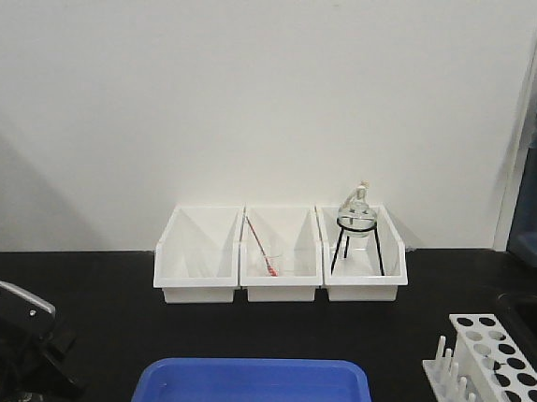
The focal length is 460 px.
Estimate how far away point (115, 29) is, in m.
0.89
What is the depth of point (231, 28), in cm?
88.8
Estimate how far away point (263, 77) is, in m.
0.92
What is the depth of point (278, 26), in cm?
88.6
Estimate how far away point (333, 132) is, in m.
0.97
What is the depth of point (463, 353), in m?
0.70
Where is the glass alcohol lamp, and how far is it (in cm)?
(356, 218), 93.7 cm
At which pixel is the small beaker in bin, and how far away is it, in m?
(263, 269), 0.987 m
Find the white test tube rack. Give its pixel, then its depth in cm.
(486, 371), 60.3 cm
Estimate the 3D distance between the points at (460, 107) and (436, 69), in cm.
9.7
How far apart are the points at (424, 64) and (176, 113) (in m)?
0.51
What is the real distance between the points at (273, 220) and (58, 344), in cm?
56.7
